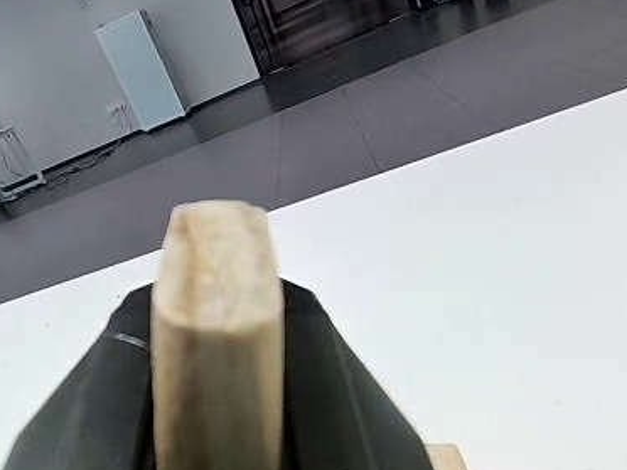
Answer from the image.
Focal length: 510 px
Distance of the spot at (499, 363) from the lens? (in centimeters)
23 centimeters.
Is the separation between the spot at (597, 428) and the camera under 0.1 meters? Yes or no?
No.
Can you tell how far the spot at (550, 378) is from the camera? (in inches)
8 inches.
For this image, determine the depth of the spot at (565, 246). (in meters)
0.29 meters.
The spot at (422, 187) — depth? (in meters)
0.40 meters.
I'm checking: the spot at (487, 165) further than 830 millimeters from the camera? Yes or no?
No.
